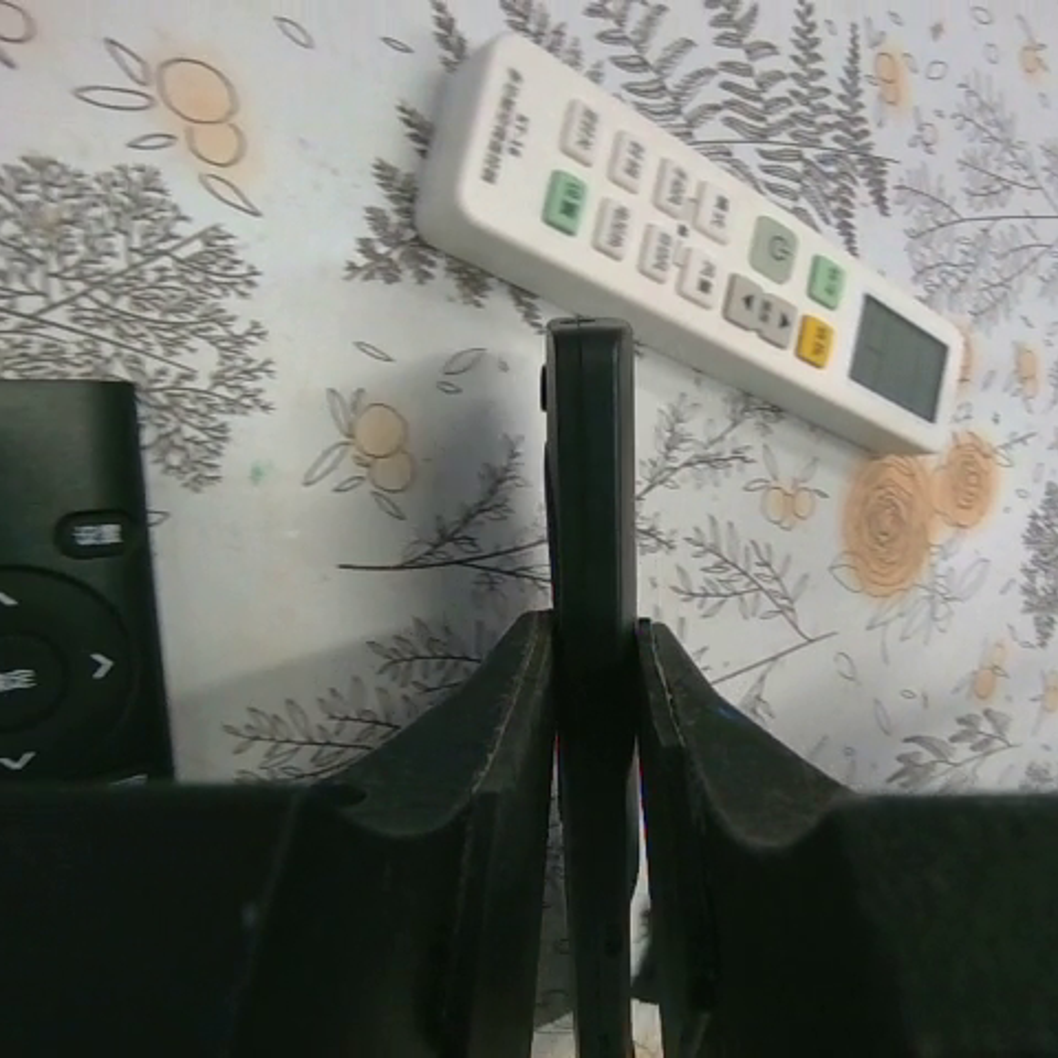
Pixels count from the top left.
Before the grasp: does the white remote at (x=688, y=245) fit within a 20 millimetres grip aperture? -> no
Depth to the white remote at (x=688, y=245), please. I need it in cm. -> around 17.0 centimetres
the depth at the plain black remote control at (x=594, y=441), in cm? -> around 11.8 centimetres
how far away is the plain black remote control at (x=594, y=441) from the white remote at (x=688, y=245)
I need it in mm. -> around 71 millimetres
